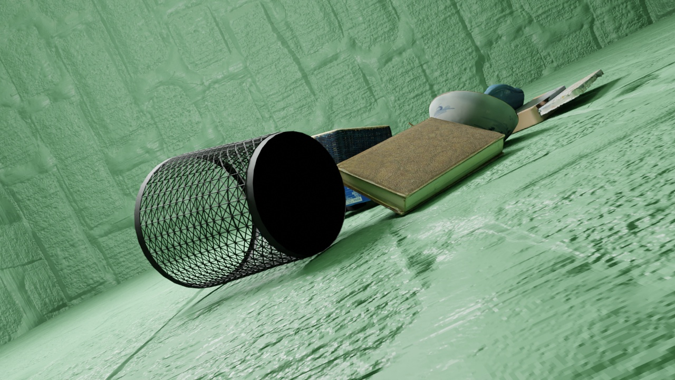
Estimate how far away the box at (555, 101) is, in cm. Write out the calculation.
Edge pixels: (517, 122), (603, 73)
Real span ≈ 18.9 cm
Span in the image = sqrt((603 - 517)^2 + (122 - 73)^2) = 99 px
Focal length ≈ 480 px
Distance = focal length * real span / span in the image = 480 * 18.9 / 99 = 91.6 cm
